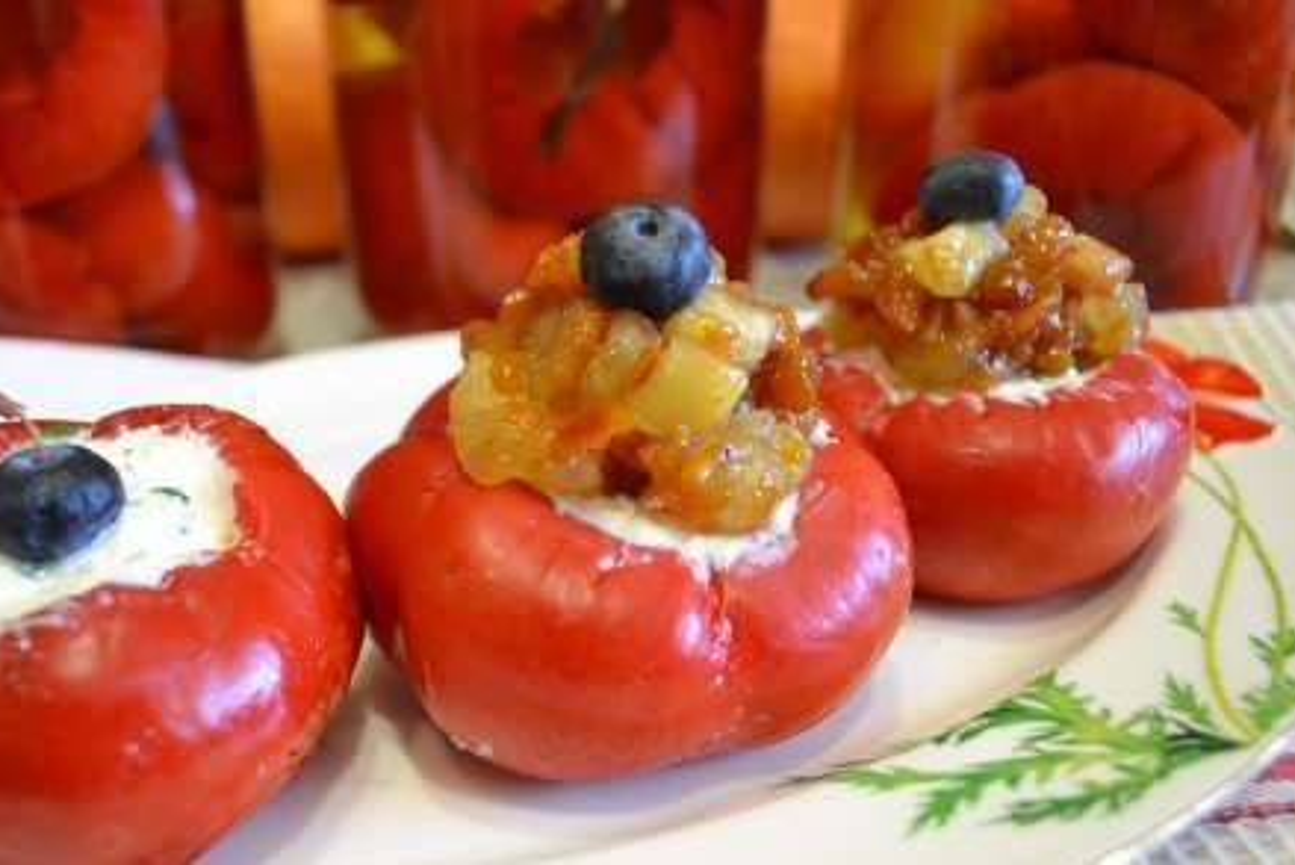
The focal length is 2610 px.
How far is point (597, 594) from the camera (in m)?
0.28
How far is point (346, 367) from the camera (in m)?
0.37
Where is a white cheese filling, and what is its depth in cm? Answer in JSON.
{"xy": [119, 556], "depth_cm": 27.6}
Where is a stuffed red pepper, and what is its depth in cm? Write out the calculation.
Pixel: (626, 521)
Endpoints: (556, 774), (697, 225)
Apparent size = √((697 - 556)² + (774 - 225)²) = 567 px
Physical size ≈ 6.2 cm
Depth = focal length · physical size / apparent size = 2610 · 6.2 / 567 = 28.5 cm
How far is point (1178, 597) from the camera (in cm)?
31.0
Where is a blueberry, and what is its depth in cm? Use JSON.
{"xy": [48, 500], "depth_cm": 26.9}
